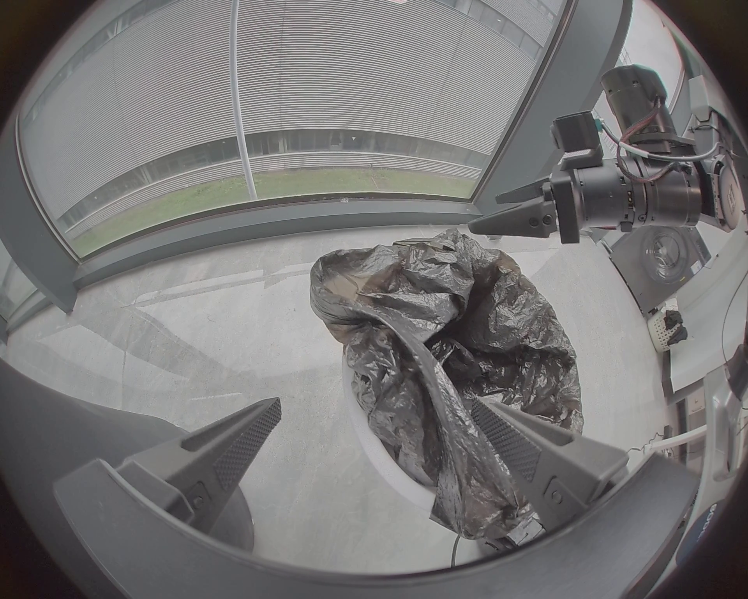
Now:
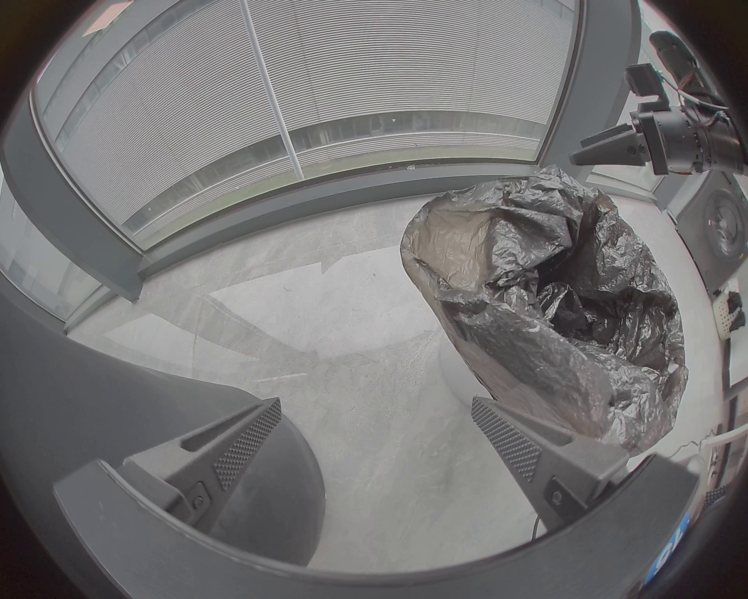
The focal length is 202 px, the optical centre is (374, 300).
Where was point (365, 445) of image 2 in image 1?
[282, 474]
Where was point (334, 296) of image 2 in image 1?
[256, 328]
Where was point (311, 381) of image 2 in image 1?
[231, 411]
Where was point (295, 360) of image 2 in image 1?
[217, 390]
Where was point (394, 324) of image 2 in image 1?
[311, 360]
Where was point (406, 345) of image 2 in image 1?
[321, 381]
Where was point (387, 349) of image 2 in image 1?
[303, 384]
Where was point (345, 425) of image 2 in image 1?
[264, 455]
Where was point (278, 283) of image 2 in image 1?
[205, 310]
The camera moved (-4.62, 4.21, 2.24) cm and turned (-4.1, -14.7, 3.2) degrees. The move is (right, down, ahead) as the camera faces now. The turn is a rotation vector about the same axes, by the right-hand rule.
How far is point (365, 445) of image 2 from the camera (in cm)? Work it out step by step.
In image 1: (282, 474)
Lens distortion: too large to triangulate
Estimated depth ≈ 25.6 cm
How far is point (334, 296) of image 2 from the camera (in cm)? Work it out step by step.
In image 1: (256, 328)
Lens distortion: too large to triangulate
Estimated depth ≈ 35.3 cm
